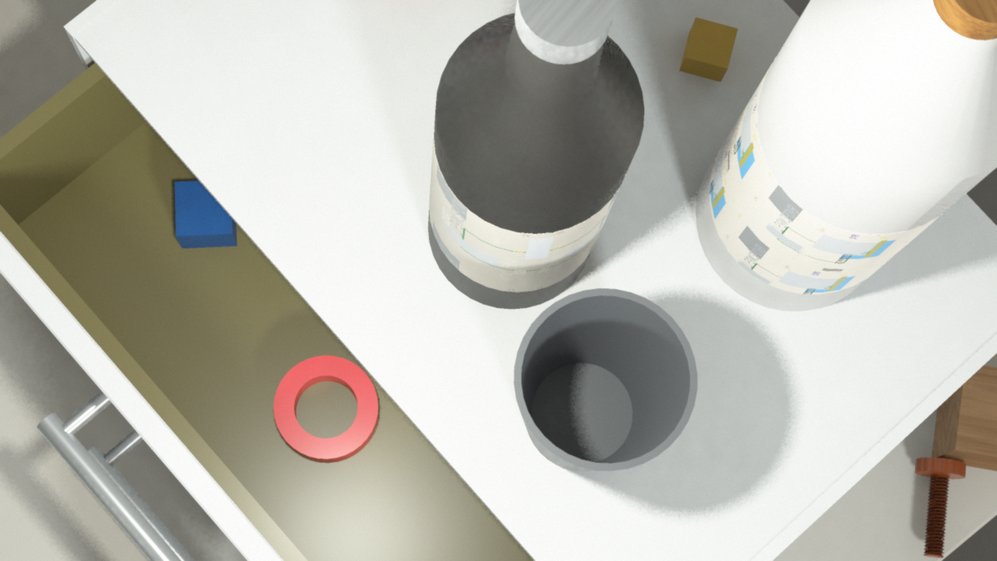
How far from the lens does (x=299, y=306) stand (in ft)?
3.27

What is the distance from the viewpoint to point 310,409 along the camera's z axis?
987 mm

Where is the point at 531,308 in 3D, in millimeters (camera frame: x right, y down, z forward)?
(15, 13, 872)

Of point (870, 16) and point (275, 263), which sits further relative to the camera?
point (275, 263)

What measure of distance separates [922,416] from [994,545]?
0.95m

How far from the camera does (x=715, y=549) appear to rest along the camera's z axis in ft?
2.80

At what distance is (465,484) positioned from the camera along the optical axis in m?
0.98

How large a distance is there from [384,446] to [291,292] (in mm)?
94

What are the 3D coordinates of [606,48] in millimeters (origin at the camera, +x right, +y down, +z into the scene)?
(38, -81, 672)

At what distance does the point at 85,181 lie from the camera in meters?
1.00

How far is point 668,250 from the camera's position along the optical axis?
88.1 centimetres

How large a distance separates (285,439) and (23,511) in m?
0.23

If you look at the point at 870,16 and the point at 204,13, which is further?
the point at 204,13

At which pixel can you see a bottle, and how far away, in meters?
[530, 149], 0.662 meters

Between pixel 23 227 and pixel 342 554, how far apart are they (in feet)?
0.78

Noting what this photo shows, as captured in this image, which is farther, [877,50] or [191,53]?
[191,53]

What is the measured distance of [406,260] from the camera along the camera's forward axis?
34.40 inches

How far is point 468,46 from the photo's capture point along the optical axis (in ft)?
2.26
